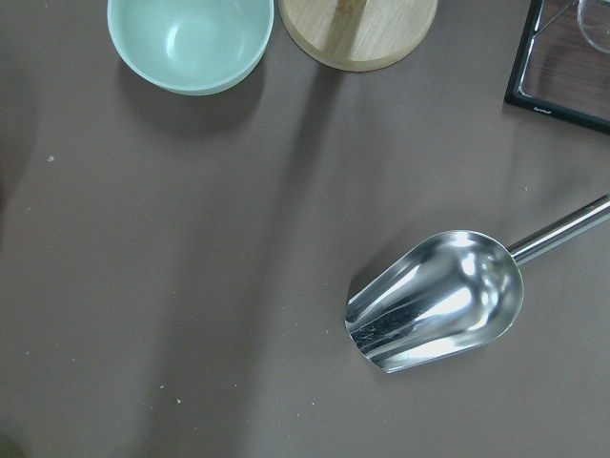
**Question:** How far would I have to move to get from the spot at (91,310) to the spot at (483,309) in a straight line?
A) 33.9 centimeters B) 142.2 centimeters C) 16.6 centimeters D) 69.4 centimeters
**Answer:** A) 33.9 centimeters

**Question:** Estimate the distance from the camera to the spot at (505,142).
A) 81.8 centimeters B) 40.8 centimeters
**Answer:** B) 40.8 centimeters

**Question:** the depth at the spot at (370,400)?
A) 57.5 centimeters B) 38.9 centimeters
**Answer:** B) 38.9 centimeters

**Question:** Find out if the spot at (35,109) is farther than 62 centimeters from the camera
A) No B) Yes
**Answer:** A) No

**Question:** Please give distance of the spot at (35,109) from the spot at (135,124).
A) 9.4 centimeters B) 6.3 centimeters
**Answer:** A) 9.4 centimeters

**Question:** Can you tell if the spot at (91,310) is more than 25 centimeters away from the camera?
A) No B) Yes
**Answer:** B) Yes

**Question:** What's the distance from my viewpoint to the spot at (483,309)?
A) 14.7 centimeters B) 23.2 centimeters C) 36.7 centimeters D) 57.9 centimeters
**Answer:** C) 36.7 centimeters

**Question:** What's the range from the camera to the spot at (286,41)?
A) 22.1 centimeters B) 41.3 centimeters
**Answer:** B) 41.3 centimeters

